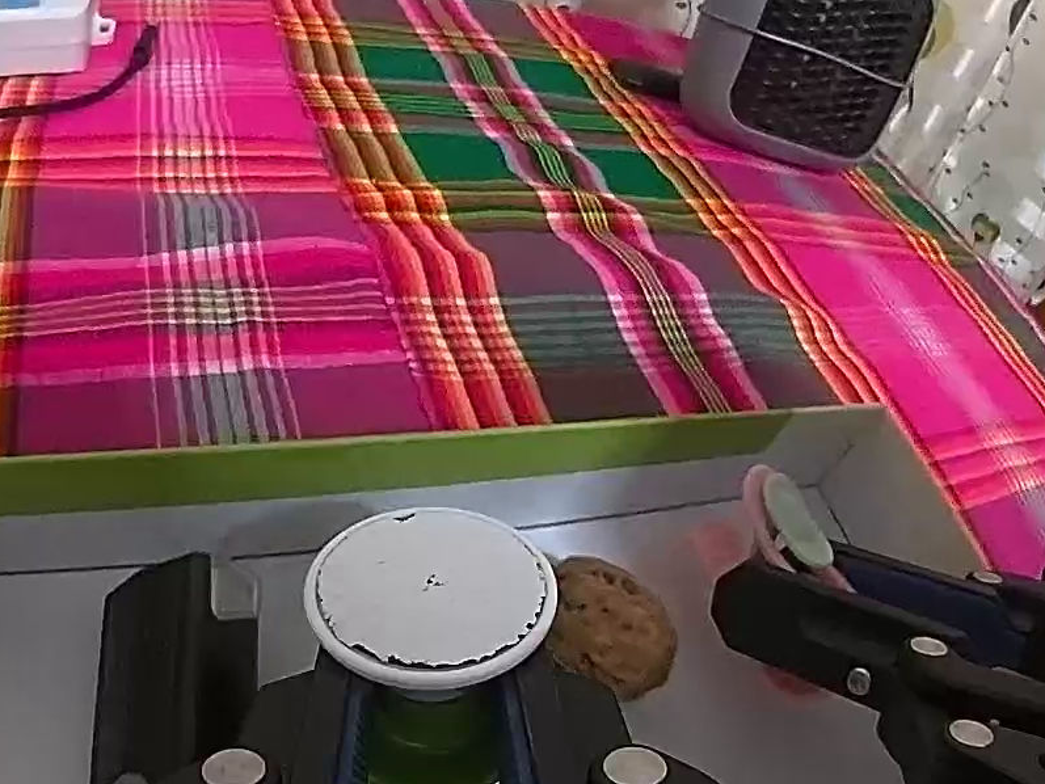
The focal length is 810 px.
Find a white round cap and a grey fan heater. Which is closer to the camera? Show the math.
White round cap: at (430, 602), depth ≈ 10.3 cm
Grey fan heater: at (817, 9), depth ≈ 29.7 cm
Depths: 10.3 < 29.7
Answer: white round cap
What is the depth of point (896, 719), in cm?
10.6
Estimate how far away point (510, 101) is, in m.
0.33
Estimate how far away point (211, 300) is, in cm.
20.2
